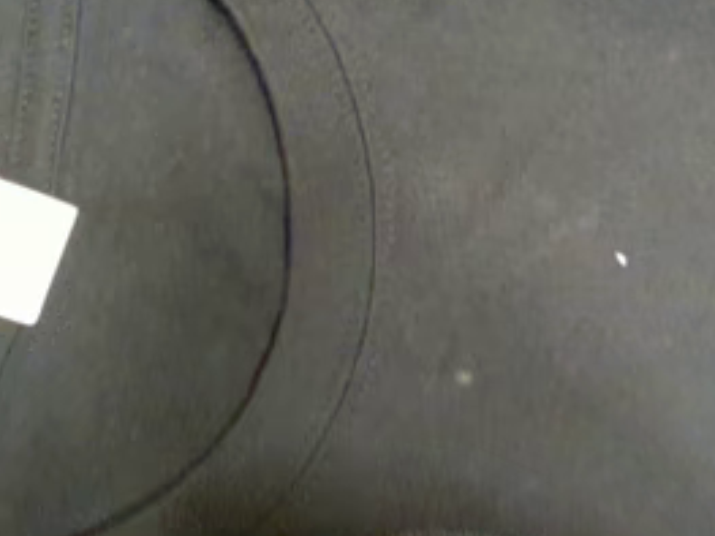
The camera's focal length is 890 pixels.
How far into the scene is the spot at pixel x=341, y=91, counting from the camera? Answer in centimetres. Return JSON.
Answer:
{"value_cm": 21.7}
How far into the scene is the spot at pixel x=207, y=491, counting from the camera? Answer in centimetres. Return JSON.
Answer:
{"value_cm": 20.0}
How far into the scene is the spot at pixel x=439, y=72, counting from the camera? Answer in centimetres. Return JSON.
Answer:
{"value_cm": 22.2}
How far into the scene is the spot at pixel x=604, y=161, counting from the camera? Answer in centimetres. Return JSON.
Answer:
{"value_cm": 22.3}
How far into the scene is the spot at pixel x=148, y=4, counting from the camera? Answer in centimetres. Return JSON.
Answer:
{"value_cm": 21.3}
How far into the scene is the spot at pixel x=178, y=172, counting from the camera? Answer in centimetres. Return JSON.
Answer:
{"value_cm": 21.0}
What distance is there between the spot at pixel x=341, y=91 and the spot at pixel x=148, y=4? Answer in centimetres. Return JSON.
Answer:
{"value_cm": 4.9}
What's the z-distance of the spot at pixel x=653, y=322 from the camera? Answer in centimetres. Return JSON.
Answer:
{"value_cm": 22.0}
